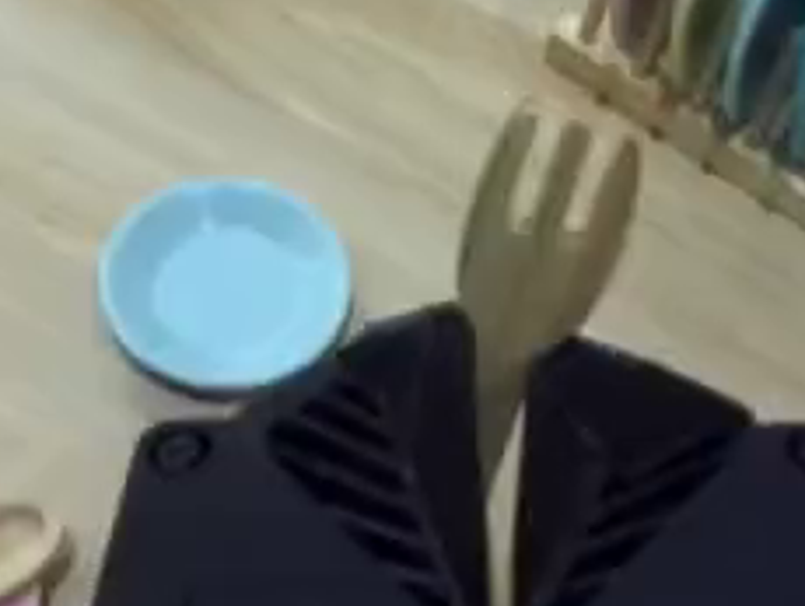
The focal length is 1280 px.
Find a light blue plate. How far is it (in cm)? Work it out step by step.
Location: (222, 271)
Opposite edges: (99, 287), (348, 287)
Size in the image = 348 − 99 = 249 px
Real size ≈ 7.8 cm
Depth = focal length × real size ÷ size in the image = 1280 × 7.8 ÷ 249 = 40.1 cm
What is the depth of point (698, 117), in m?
0.48
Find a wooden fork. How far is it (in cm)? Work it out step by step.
Location: (533, 260)
Opposite edges: (459, 281), (581, 323)
Size in the image = √((581 − 459)² + (323 − 281)²) = 129 px
Real size ≈ 2.1 cm
Depth = focal length × real size ÷ size in the image = 1280 × 2.1 ÷ 129 = 20.8 cm
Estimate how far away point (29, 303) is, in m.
0.41
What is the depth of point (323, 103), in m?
0.47
